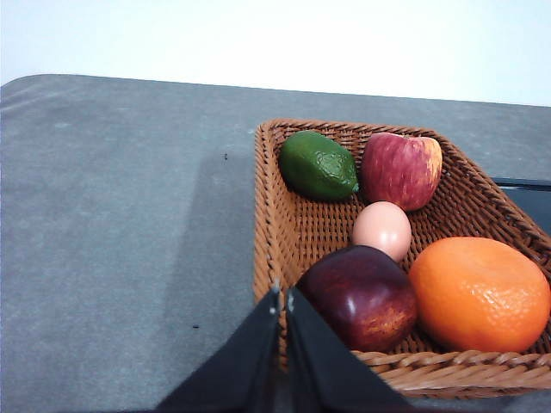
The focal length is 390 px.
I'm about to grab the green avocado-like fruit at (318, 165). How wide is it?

5.8 cm

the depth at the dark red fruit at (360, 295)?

19.9 cm

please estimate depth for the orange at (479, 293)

21.0 cm

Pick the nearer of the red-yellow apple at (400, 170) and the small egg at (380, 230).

The small egg

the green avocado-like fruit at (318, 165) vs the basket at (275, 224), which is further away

The green avocado-like fruit

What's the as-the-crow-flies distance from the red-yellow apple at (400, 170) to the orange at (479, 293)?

14.6 cm

